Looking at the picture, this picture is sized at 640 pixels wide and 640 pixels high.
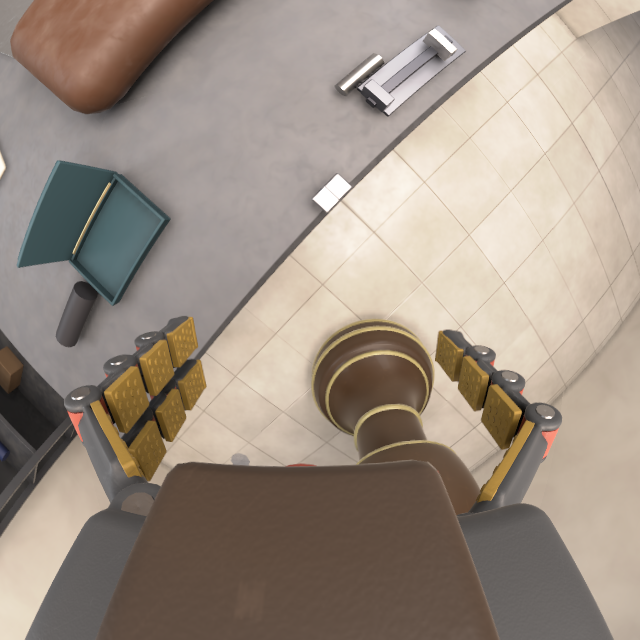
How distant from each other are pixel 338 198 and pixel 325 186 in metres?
0.027

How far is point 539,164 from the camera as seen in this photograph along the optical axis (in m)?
1.078

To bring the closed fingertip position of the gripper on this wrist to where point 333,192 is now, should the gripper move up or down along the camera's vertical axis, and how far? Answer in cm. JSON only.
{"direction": "up", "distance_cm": 21.4}

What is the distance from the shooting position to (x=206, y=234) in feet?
1.620

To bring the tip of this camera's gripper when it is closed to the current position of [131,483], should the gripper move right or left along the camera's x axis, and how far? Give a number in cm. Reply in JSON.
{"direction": "left", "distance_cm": 4.3}

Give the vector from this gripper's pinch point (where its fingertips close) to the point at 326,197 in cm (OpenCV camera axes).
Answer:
(1.1, -20.2, 28.5)

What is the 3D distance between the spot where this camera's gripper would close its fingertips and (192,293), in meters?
0.432

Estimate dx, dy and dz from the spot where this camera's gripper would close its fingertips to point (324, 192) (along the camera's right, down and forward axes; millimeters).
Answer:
(8, -209, 282)

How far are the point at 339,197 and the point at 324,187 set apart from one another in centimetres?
3.0

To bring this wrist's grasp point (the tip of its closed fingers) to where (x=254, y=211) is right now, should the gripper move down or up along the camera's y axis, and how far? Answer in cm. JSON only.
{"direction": "up", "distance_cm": 19.2}

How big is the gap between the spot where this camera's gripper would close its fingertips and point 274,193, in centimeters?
38.2

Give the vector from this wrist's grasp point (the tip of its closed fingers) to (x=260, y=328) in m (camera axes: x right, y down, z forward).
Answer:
(-0.258, 0.021, 1.184)

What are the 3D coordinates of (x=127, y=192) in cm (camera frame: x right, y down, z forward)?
(-34.1, -22.6, 45.3)

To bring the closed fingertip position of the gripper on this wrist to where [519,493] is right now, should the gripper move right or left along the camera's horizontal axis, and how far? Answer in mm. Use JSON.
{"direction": "right", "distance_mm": 56}

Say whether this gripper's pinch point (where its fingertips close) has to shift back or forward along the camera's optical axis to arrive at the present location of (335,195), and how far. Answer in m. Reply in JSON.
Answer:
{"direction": "forward", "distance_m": 0.286}

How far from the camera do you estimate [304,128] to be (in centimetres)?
43.5

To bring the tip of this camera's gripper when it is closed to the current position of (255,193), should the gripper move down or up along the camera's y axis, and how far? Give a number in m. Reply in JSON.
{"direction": "up", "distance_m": 0.220}

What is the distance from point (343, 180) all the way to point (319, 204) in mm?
55

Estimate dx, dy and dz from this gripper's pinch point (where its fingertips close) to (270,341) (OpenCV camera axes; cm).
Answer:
(-21.7, 7.9, 120.6)

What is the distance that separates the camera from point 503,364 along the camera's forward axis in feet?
4.710
